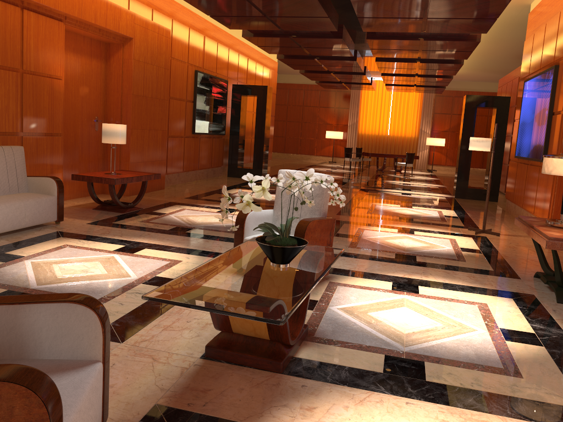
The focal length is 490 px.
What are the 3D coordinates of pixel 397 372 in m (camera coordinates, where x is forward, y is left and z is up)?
(2.79, -0.67, -1.04)

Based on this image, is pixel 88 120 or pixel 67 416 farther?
pixel 88 120

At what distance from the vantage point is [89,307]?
196cm

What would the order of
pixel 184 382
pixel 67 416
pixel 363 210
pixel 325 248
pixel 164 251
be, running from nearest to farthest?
pixel 67 416, pixel 184 382, pixel 325 248, pixel 164 251, pixel 363 210

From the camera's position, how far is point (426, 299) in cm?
413

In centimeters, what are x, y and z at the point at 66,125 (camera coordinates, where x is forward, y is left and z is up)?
(767, 338, 104)

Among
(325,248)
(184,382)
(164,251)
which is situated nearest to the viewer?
(184,382)

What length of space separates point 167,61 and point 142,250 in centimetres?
553

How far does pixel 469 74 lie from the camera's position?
20030 millimetres

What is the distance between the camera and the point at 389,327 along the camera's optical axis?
3.45 m

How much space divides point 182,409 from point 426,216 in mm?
7158

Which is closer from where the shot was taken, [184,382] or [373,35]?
[184,382]

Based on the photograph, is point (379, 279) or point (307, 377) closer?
point (307, 377)

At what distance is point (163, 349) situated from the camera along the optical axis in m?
2.88

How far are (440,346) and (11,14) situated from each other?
606 centimetres

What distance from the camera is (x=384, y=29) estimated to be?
880 cm

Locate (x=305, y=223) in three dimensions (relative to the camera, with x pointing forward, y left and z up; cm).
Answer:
(409, -20, -27)

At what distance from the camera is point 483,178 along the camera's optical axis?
782 inches

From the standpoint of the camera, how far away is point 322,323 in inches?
135

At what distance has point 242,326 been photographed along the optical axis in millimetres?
2824

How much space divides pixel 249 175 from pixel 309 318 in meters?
1.17

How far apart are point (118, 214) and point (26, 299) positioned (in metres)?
5.18

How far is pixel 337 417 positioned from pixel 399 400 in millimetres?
392
